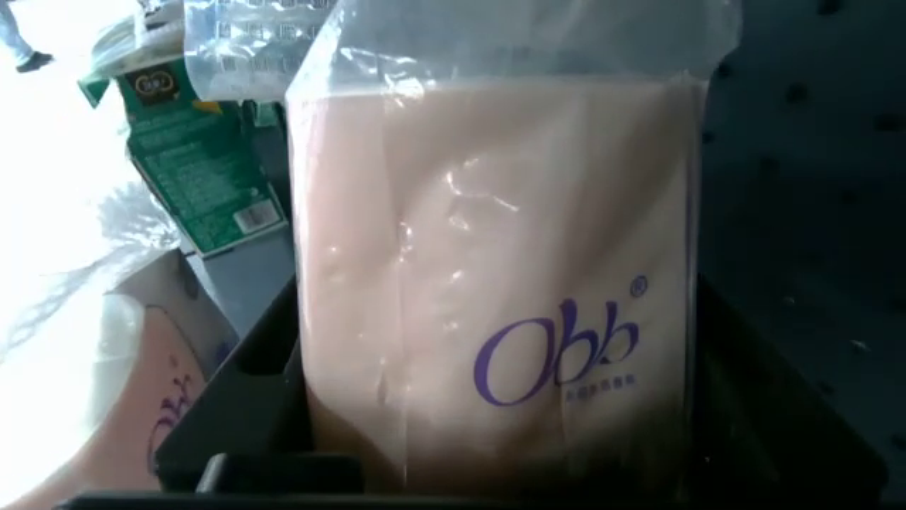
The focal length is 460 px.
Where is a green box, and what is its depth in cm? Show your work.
Position in the image: (193, 156)
Endpoints: (139, 68), (257, 237)
Apparent size = sqrt((257 - 139)**2 + (237 - 68)**2) = 206 px
Actual size ~ 19.5 cm
Depth = focal length * actual size / apparent size = 460 * 19.5 / 206 = 43.5 cm
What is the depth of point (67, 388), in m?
0.145
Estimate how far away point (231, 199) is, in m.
0.475
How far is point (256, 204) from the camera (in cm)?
49.3
